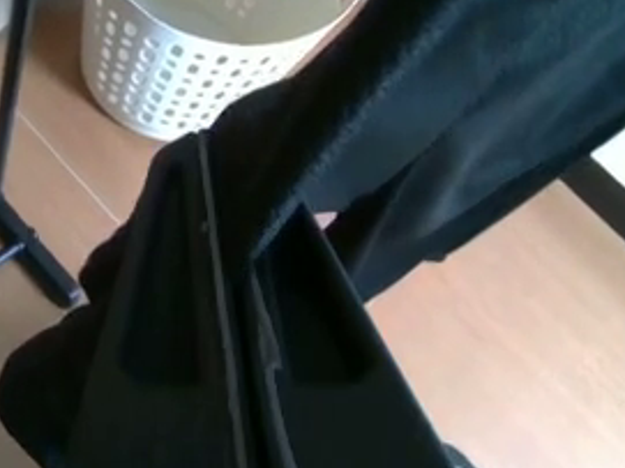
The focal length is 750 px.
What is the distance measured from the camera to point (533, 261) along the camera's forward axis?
5.059 ft

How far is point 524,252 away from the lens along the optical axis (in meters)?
1.545

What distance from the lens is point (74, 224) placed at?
114.8 cm

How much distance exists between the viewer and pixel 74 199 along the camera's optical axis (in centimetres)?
116.7

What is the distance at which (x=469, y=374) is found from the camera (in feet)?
4.465

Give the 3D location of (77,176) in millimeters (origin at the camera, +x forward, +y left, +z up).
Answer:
(1185, 388, 95)

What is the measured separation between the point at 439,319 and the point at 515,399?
0.181 metres

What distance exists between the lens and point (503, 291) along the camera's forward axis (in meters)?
1.479

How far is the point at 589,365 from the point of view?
148.9 cm

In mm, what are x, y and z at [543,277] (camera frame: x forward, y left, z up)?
(1535, -424, -80)

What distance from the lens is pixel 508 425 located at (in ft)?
4.433

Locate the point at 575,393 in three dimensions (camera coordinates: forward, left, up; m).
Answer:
(1.446, -0.449, -0.277)

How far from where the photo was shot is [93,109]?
1.250m
